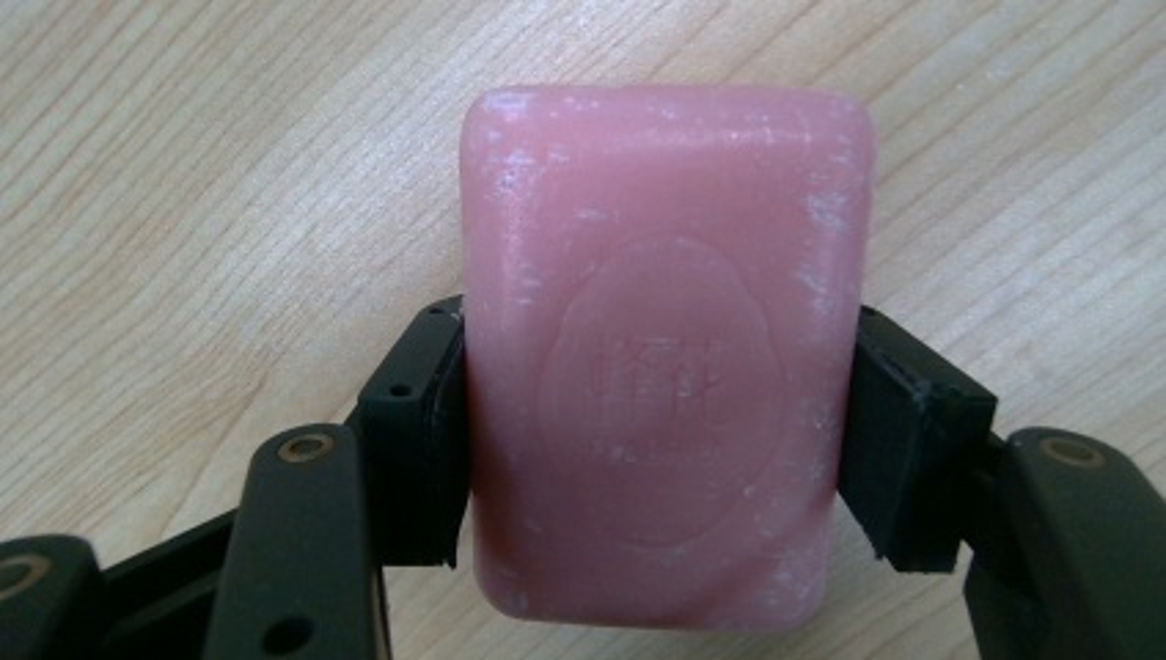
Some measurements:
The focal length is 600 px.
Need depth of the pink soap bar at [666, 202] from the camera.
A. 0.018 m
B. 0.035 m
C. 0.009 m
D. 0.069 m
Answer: D. 0.069 m
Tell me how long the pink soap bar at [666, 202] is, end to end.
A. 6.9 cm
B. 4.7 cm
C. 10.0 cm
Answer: A. 6.9 cm
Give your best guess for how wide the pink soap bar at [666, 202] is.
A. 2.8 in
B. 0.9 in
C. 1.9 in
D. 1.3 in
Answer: C. 1.9 in
